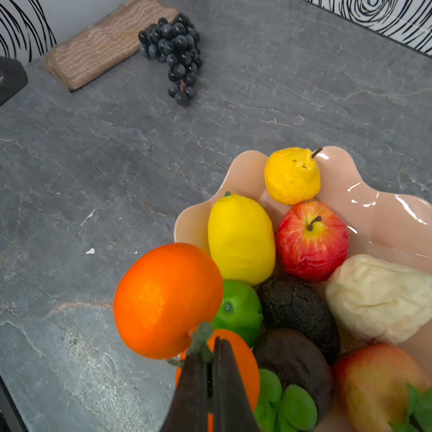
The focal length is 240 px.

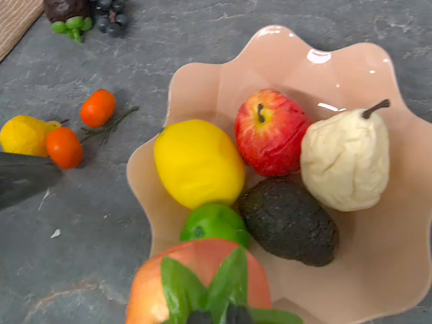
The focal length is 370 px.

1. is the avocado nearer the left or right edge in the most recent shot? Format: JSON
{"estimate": "right"}
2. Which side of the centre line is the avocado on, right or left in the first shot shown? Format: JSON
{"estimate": "right"}
